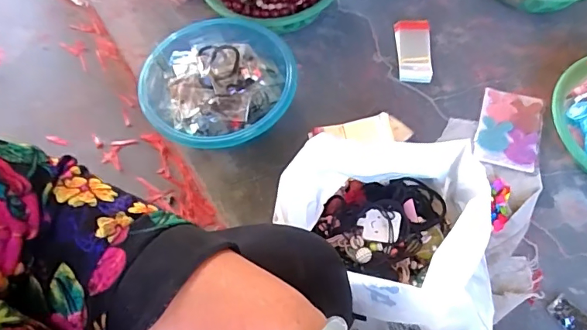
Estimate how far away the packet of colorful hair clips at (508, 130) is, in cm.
70.3
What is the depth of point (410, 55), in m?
0.759
